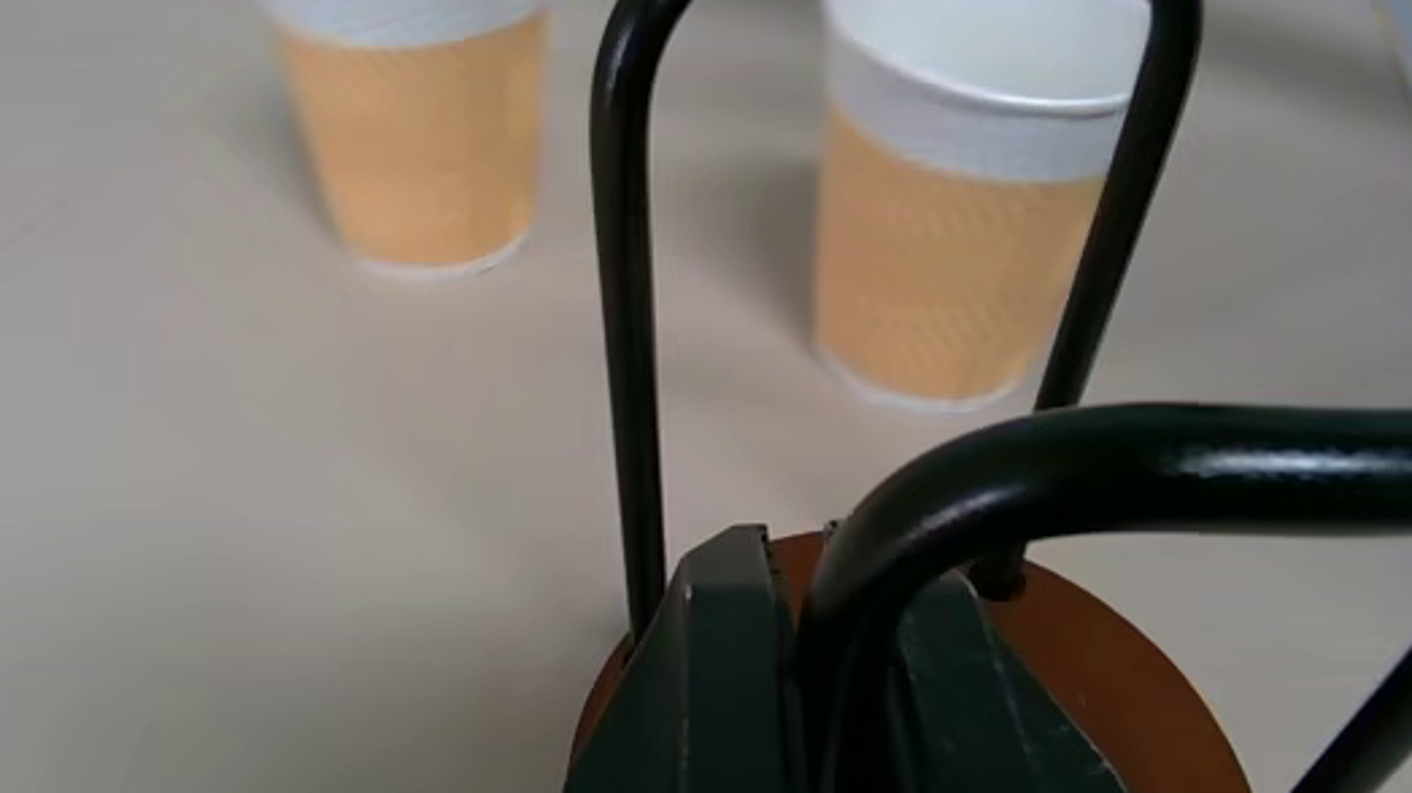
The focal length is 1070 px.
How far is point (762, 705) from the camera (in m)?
0.067
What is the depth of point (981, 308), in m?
0.241
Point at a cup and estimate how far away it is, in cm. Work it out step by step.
Pixel: (406, 114)
Edges: (284, 66), (544, 66)
Apparent size = 544 - 284 = 260 px
Physical size ≈ 6.2 cm
Distance = focal length * physical size / apparent size = 1070 * 6.2 / 260 = 25.5 cm
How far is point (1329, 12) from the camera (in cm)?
43.9
